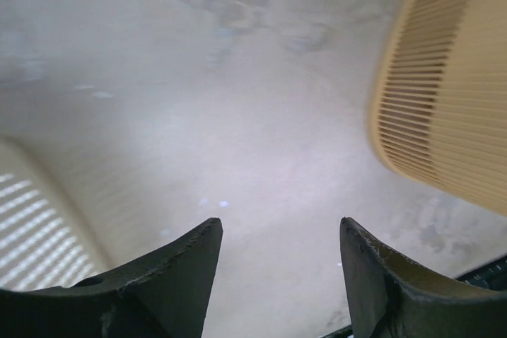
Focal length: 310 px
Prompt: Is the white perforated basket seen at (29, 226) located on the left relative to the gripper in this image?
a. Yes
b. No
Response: a

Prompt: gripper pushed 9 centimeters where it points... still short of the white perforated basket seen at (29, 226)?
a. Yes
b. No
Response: b

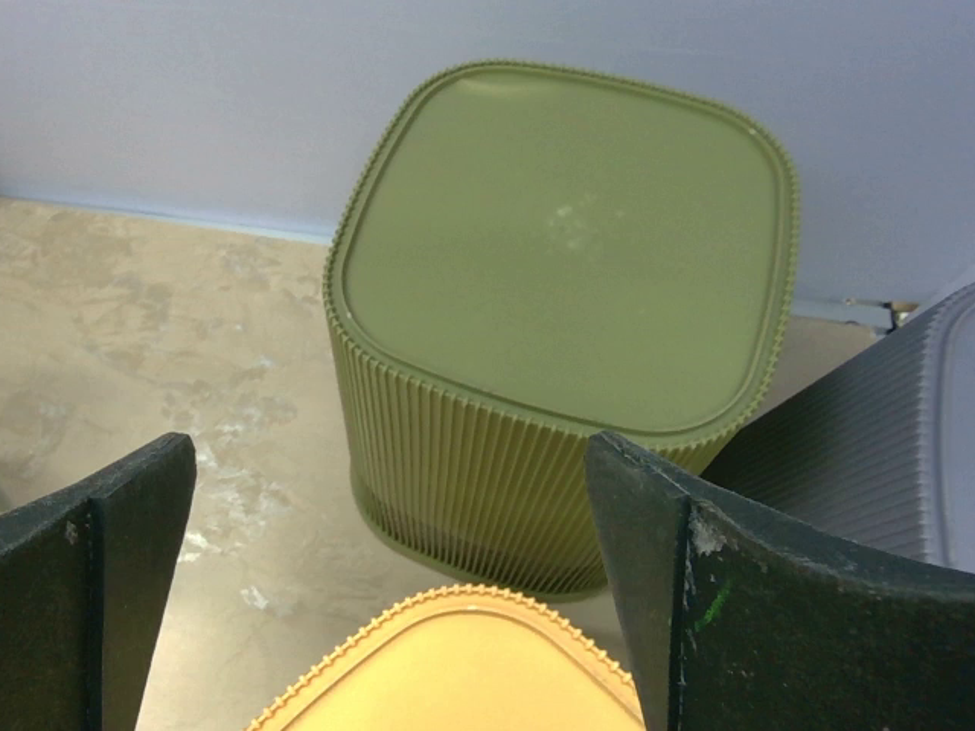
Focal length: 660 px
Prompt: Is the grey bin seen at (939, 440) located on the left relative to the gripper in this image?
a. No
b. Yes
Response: a

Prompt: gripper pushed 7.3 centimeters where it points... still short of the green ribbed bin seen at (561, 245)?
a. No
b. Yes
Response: b

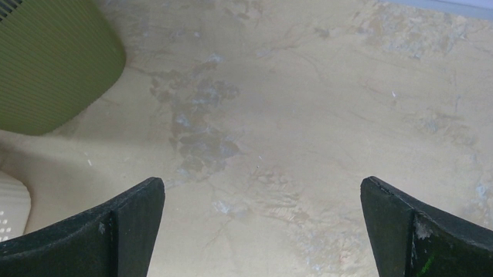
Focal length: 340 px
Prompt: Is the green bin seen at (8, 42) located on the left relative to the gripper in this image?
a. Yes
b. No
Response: a

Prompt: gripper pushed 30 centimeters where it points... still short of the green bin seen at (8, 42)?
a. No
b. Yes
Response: a

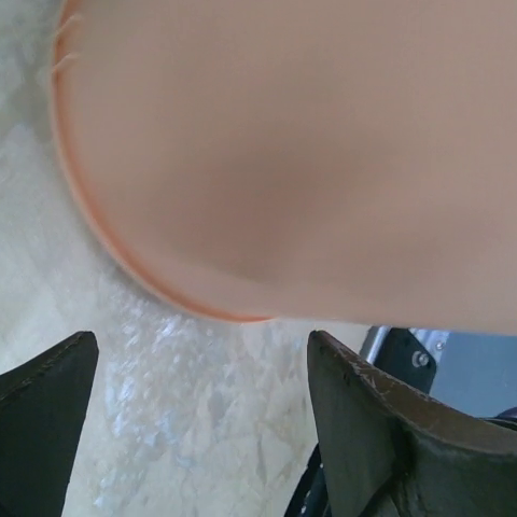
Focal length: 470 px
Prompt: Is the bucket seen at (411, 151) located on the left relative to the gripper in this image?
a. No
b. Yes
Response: a

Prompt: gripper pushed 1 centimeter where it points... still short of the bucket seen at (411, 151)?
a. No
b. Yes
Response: b

